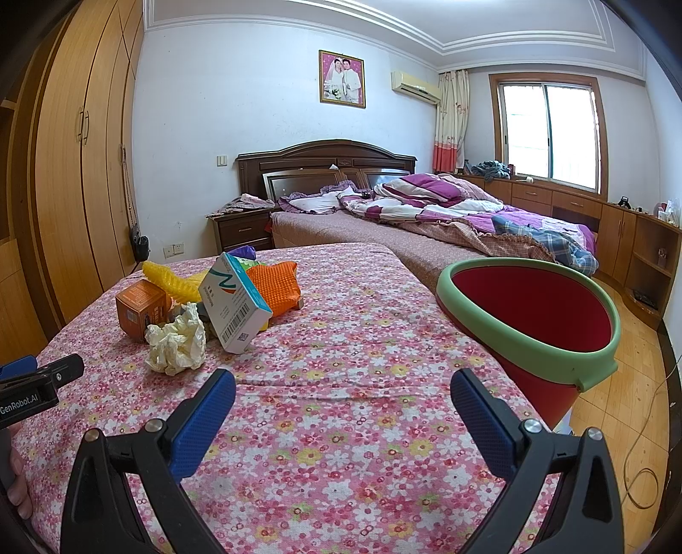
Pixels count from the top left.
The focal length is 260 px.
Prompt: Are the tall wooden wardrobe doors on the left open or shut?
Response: Shut

Prompt: What's the distance between the spot at (359,177) and the unmade bed located at (448,222)? Roughly is fine. Use a full sentence.
Response: The actual distance between the spot at (359,177) and the unmade bed located at (448,222) is close to 1.8 metres.

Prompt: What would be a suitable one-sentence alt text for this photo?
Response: A robot gripper's view of a bedroom, with a small pile of assorted items on a cloth-covered surface in front of a bed.

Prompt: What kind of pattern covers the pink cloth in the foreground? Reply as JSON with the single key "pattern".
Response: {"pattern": "floral"}

Prompt: Estimate how far from the lens the spot at (296,194) is. Roughly is fine. Use a full sentence.
Response: Looking through the camera, the spot at (296,194) is about 2.1 metres away.

